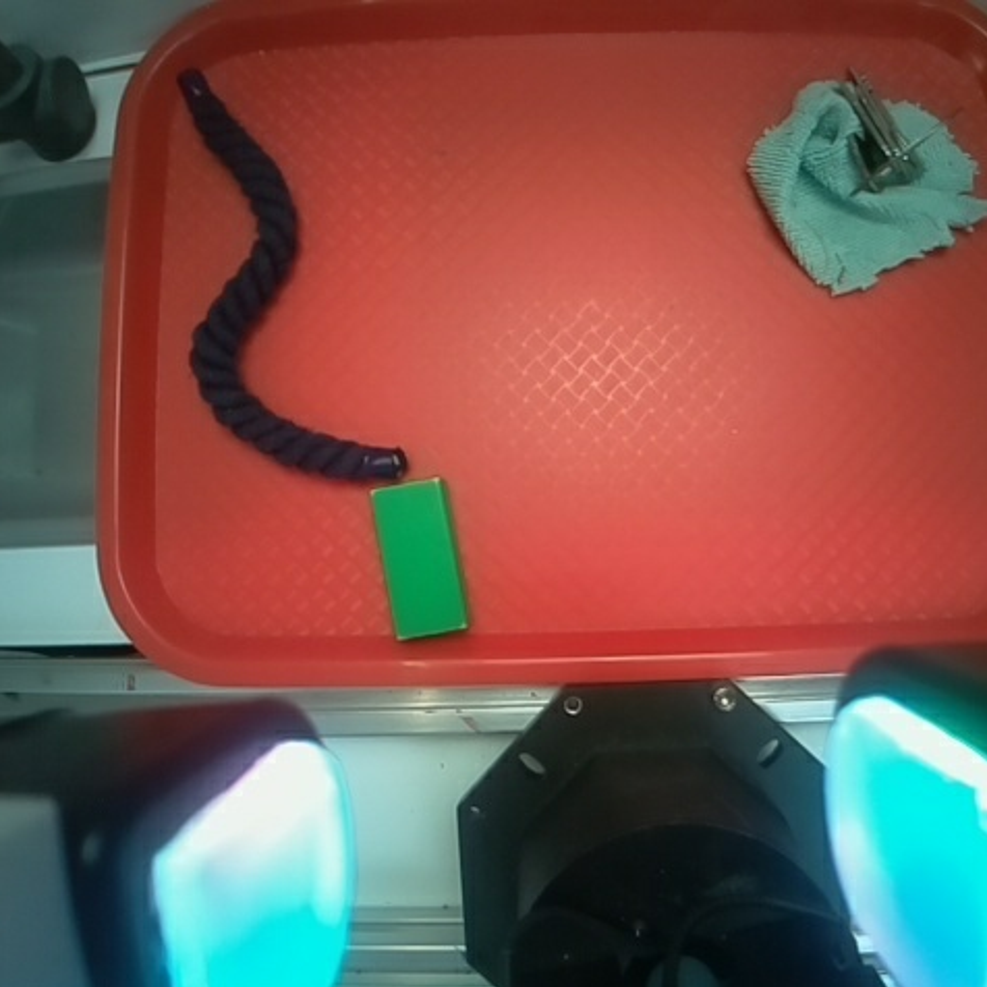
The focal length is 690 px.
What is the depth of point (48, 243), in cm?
28.7
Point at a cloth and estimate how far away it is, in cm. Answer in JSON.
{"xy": [861, 198], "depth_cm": 28.1}
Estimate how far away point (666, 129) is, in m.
0.295
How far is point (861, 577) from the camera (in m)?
0.287
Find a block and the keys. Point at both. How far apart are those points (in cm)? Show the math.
Block: pixel (419, 558), depth ≈ 27.0 cm
Keys: pixel (876, 139), depth ≈ 28.1 cm
Offset in the image plane ≈ 25.8 cm
Depth offset = 28.1 − 27.0 = 1.1 cm
Distance = √(offset in the image plane² + depth offset²) = √(25.8² + 1.1²) = 25.8 cm
